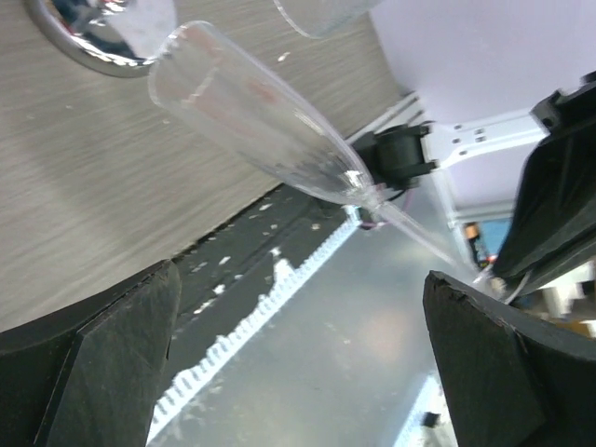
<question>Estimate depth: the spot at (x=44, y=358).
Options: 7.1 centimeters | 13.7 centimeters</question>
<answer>7.1 centimeters</answer>
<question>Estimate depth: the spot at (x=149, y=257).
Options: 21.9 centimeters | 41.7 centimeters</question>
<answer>41.7 centimeters</answer>
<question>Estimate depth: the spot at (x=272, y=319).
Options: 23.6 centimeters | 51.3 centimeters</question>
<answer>51.3 centimeters</answer>
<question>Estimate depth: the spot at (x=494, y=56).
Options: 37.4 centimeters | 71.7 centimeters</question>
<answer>71.7 centimeters</answer>
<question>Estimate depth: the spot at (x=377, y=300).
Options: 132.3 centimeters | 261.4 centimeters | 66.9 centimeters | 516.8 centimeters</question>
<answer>66.9 centimeters</answer>
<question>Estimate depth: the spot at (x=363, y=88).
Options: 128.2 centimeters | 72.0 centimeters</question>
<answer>72.0 centimeters</answer>
